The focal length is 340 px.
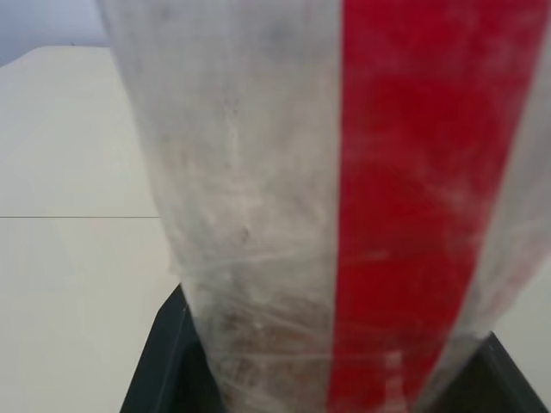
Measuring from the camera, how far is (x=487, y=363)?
6.5 cm

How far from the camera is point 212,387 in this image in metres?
0.07

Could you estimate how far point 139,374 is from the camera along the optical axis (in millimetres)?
57

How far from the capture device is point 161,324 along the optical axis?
0.07m

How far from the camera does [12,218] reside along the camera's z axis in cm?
20.7

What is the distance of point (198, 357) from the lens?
0.07 metres

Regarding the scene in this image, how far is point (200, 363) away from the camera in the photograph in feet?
0.21

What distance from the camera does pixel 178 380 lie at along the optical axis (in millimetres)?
58
